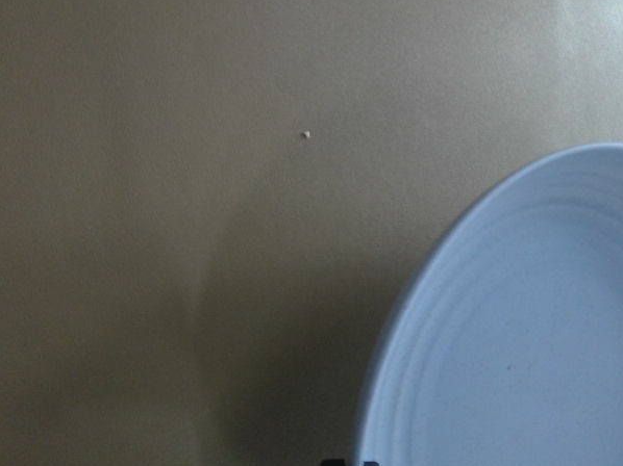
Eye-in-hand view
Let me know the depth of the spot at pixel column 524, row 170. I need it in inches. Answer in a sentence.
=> The distance from the camera to the spot at pixel column 524, row 170 is 6.6 in.
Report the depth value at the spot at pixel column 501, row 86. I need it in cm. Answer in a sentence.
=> The camera sees the spot at pixel column 501, row 86 at a depth of 23.5 cm.
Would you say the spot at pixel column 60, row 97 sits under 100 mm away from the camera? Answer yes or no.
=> No.
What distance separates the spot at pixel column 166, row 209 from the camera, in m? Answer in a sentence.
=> The camera sees the spot at pixel column 166, row 209 at a depth of 0.170 m.
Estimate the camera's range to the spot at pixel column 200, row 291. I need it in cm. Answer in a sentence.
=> The distance from the camera to the spot at pixel column 200, row 291 is 17.6 cm.
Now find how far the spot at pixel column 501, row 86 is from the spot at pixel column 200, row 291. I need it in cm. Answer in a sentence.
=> The real-world distance between the spot at pixel column 200, row 291 and the spot at pixel column 501, row 86 is approximately 17.3 cm.
